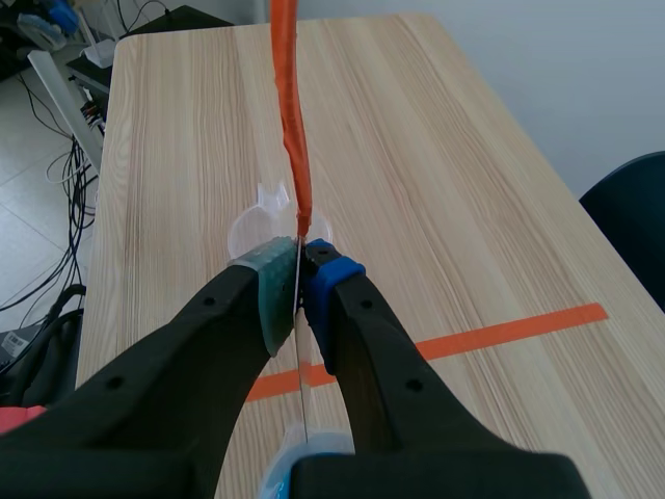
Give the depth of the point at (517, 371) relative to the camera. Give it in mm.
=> 397 millimetres
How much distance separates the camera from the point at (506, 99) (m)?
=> 1.045 metres
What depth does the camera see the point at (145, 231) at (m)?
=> 0.482 metres
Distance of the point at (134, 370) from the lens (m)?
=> 0.066 metres
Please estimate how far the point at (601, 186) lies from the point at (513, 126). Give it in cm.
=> 15.3 centimetres
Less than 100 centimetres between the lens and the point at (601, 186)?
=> yes
